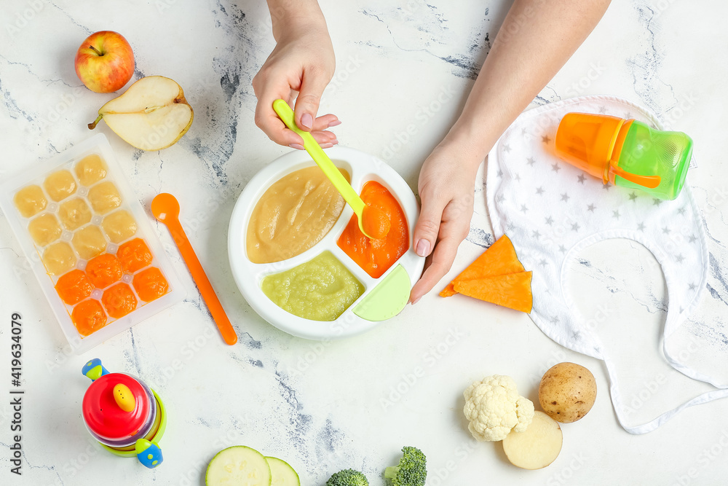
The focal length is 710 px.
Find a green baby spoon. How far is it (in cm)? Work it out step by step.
Position in the image: (362, 210)
Edge pixels: (274, 101), (384, 237)
Apparent size = sqrt((384 - 274)^2 + (237 - 101)^2) = 175 px
Real size: about 16.0 cm
Distance from the camera = focal length * real size / apparent size = 710 * 16.0 / 175 = 64.9 cm
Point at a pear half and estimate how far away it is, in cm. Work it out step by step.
Position in the image: (148, 114)
Edge pixels: (89, 123), (191, 108)
Apparent size = sqrt((191 - 89)^2 + (123 - 108)^2) = 103 px
Real size: about 10.5 cm
Distance from the camera = focal length * real size / apparent size = 710 * 10.5 / 103 = 72.4 cm
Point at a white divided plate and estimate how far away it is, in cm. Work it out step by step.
Position in the image: (375, 289)
Edge pixels: (235, 203), (408, 291)
Apparent size = sqrt((408 - 235)^2 + (291 - 203)^2) = 194 px
Real size: about 18.3 cm
Distance from the camera = focal length * real size / apparent size = 710 * 18.3 / 194 = 67.0 cm
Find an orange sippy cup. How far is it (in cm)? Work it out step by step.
Position in the image: (626, 152)
Edge pixels: (556, 132), (686, 170)
Apparent size = sqrt((686 - 556)^2 + (170 - 132)^2) = 135 px
Real size: about 13.5 cm
Distance from the camera = focal length * real size / apparent size = 710 * 13.5 / 135 = 71.0 cm
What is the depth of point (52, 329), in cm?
71.3
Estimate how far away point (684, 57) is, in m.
0.778
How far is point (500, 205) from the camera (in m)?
0.744
